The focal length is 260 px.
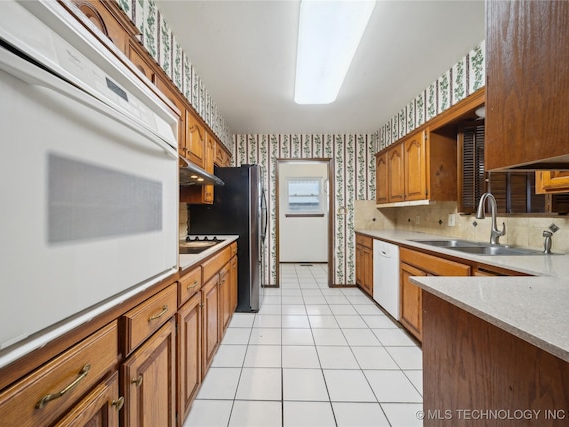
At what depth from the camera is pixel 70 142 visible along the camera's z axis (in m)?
0.54

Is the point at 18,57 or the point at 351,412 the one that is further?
the point at 351,412

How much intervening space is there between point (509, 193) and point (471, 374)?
1.92 m

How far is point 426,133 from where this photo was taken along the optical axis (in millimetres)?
2629

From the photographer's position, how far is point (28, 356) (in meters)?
0.47

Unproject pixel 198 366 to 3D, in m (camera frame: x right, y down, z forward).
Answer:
(-0.50, 0.89, 1.52)

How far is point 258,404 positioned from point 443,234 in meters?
2.46

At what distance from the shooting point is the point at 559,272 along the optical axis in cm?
113

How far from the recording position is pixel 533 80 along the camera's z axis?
0.63 metres

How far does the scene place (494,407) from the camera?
0.71 meters

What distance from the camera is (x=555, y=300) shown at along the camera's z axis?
2.49ft

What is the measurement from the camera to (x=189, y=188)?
2550 millimetres

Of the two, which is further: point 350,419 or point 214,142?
point 214,142

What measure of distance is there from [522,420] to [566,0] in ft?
3.07

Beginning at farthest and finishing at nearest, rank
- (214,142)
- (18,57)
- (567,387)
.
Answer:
(214,142)
(567,387)
(18,57)

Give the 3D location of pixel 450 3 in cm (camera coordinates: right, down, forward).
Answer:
(96, -122, 156)

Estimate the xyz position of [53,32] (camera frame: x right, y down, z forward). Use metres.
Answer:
(-0.47, -0.36, 0.52)

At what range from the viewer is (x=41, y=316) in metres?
0.48

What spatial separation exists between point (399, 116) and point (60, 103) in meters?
3.44

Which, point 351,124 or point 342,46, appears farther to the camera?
point 351,124

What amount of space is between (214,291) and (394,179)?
2.58m

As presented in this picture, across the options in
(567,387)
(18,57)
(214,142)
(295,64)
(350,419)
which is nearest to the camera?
(18,57)

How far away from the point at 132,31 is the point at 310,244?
503 cm
